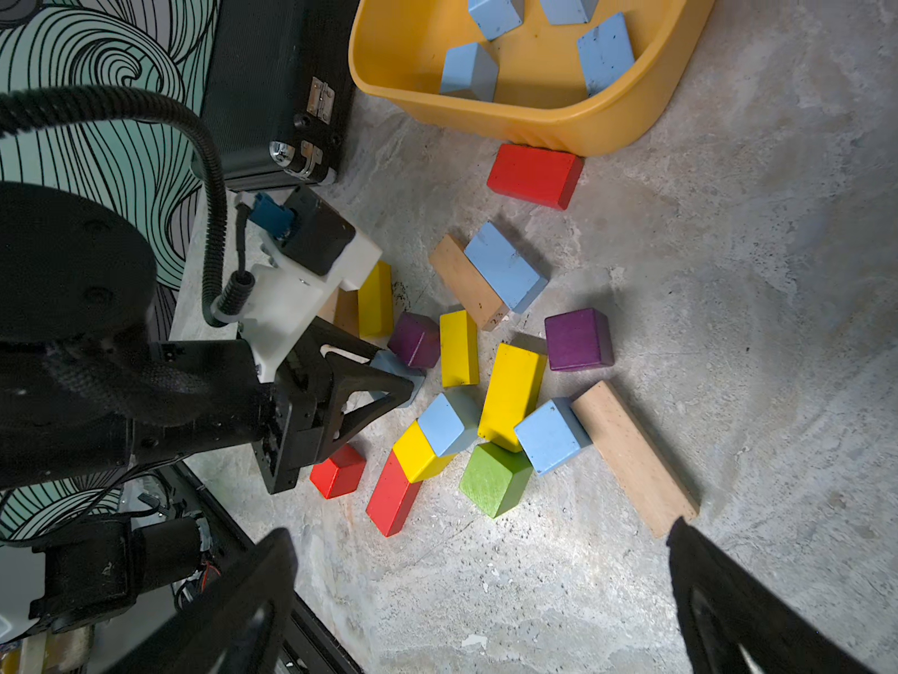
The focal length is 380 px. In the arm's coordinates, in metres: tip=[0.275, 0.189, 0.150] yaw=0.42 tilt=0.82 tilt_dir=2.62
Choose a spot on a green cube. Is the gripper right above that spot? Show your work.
Green cube: at (494, 476)
Spot straight below the gripper: (606, 472)
Gap right in the image ≈ -0.061 m
Gap up in the image ≈ -0.006 m
Image right, in the arm's axes = (cos(yaw), sin(yaw)) = (cos(0.42), sin(0.42)) = (0.913, 0.408)
Image up, in the arm's axes = (-sin(yaw), cos(yaw)) = (-0.408, 0.913)
Move = gap right × image right + gap up × image up = -0.061 × (0.913, 0.408) + (-0.006) × (-0.408, 0.913) = (-0.053, -0.030) m
Target = tip + move = (0.275, 0.189) + (-0.053, -0.030) = (0.222, 0.159) m
Length of the move = √((-0.053)² + (-0.030)²) = 0.061 m
Lined up (within 0.02 m)? 0.061 ≥ 0.02, so no
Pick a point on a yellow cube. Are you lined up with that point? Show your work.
Yellow cube: at (417, 452)
Spot straight below the gripper: (606, 472)
Gap right in the image ≈ -0.122 m
Gap up in the image ≈ 0.002 m
Image right, in the arm's axes = (cos(yaw), sin(yaw)) = (cos(0.42), sin(0.42)) = (0.913, 0.408)
Image up, in the arm's axes = (-sin(yaw), cos(yaw)) = (-0.408, 0.913)
Move = gap right × image right + gap up × image up = -0.122 × (0.913, 0.408) + 0.002 × (-0.408, 0.913) = (-0.112, -0.048) m
Target = tip + move = (0.275, 0.189) + (-0.112, -0.048) = (0.163, 0.141) m
Length of the move = √((-0.112)² + (-0.048)²) = 0.122 m
Lined up (within 0.02 m)? 0.122 ≥ 0.02, so no
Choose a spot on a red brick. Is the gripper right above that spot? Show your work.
Red brick: at (534, 174)
Spot straight below the gripper: (606, 472)
Gap right in the image ≈ -0.037 m
Gap up in the image ≈ 0.174 m
Image right, in the arm's axes = (cos(yaw), sin(yaw)) = (cos(0.42), sin(0.42)) = (0.913, 0.408)
Image up, in the arm's axes = (-sin(yaw), cos(yaw)) = (-0.408, 0.913)
Move = gap right × image right + gap up × image up = -0.037 × (0.913, 0.408) + 0.174 × (-0.408, 0.913) = (-0.105, 0.144) m
Target = tip + move = (0.275, 0.189) + (-0.105, 0.144) = (0.170, 0.333) m
Length of the move = √((-0.105)² + 0.144²) = 0.178 m
Lined up (within 0.02 m)? 0.178 ≥ 0.02, so no
